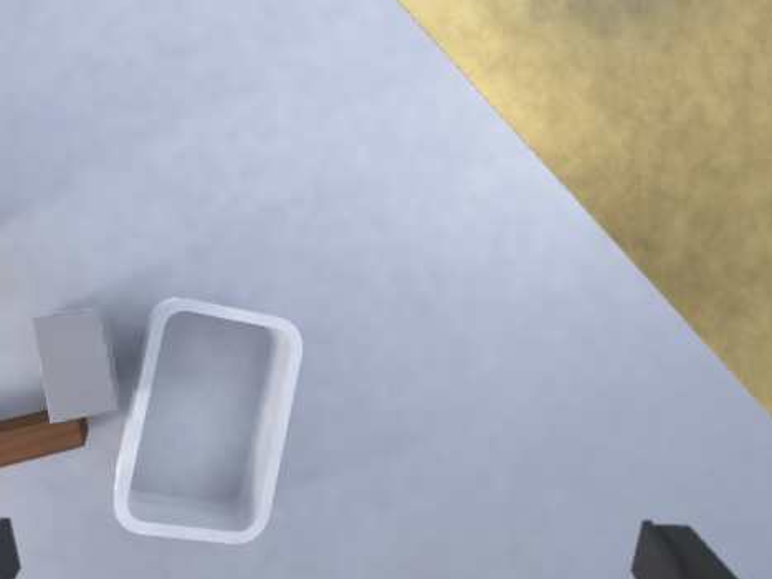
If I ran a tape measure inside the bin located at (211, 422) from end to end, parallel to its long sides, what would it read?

11.9 cm

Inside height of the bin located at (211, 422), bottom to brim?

6.0 cm

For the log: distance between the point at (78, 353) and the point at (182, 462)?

13.2 cm

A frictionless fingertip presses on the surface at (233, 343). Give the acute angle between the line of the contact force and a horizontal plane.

90 degrees

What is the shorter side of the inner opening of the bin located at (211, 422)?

7.5 cm

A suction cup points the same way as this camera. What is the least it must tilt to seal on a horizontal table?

21 degrees

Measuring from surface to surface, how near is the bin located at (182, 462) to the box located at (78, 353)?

0.9 cm

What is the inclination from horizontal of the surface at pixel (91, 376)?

0 degrees

